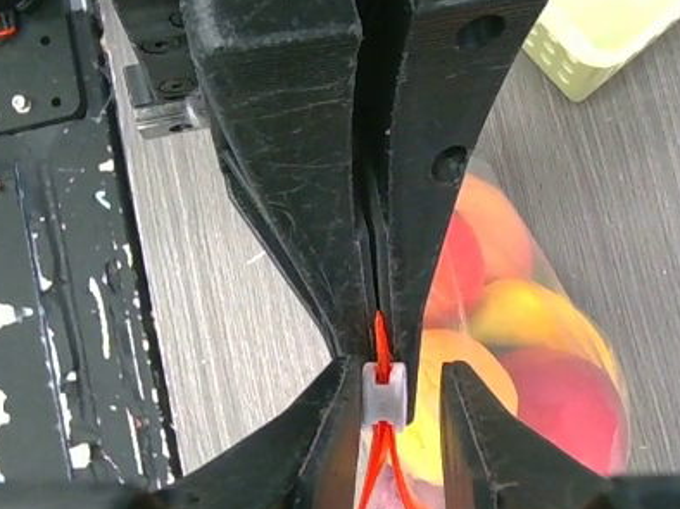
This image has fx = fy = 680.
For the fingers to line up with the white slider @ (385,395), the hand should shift 3 mm left.
